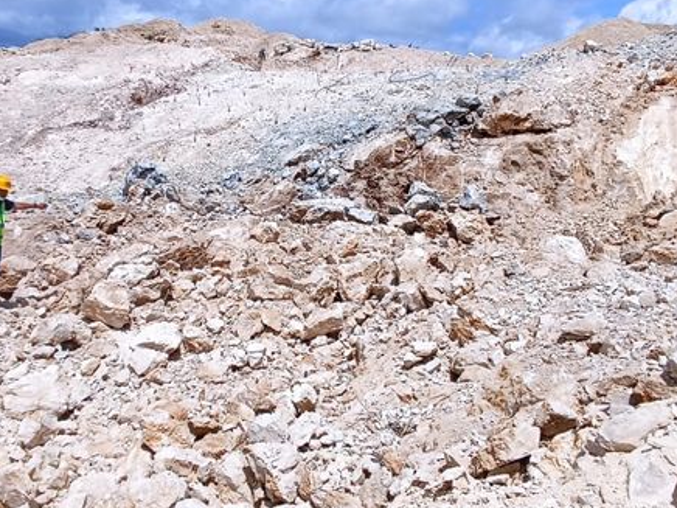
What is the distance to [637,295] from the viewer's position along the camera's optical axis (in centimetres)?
584

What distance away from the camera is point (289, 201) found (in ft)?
27.6

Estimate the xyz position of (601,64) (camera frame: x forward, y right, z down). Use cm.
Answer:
(953, 350, -253)

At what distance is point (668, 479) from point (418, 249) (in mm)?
3618

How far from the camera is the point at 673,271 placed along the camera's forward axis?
6265mm

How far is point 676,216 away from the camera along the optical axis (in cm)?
719

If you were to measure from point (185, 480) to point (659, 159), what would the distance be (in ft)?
19.5

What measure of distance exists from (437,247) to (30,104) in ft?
33.3

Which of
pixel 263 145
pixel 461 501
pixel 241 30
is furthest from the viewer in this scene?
pixel 241 30

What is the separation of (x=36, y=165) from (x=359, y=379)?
285 inches

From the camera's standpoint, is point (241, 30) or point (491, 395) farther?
point (241, 30)

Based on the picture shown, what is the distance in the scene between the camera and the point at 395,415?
18.0 ft

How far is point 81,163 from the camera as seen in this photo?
35.0ft

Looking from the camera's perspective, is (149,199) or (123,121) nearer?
(149,199)

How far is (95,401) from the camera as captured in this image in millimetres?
6317

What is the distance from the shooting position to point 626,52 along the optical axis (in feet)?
32.9

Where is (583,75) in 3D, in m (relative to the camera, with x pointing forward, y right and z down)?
(9.23, 3.15, -2.31)

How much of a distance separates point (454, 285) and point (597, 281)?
1.22 meters

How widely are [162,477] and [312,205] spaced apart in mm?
3742

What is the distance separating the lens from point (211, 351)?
655 cm

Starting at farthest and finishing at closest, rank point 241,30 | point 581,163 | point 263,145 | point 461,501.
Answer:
point 241,30 > point 263,145 > point 581,163 > point 461,501

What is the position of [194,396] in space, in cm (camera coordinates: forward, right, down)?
(613, -123, 121)

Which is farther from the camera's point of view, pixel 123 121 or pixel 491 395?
pixel 123 121
